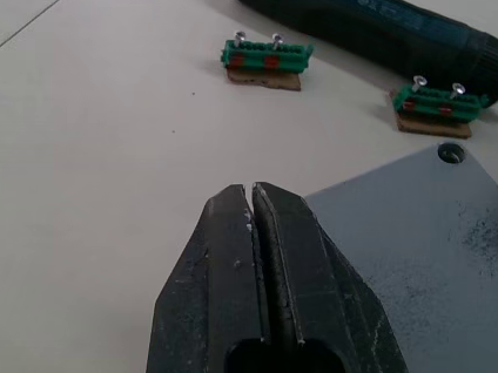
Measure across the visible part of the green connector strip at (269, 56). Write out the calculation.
Real size ~ 4.4 cm
Opposite edges: (222, 54), (308, 59)
Apparent size = sqrt((308 - 222)**2 + (59 - 54)**2) = 86 px
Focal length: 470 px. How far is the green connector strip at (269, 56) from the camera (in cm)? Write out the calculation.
Distance = focal length * real size / apparent size = 470 * 4.4 / 86 = 24.0 cm
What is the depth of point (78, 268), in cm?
16.2
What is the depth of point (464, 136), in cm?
23.5
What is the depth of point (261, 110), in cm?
22.8
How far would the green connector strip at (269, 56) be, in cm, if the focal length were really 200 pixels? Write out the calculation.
Distance = focal length * real size / apparent size = 200 * 4.4 / 86 = 10.2 cm
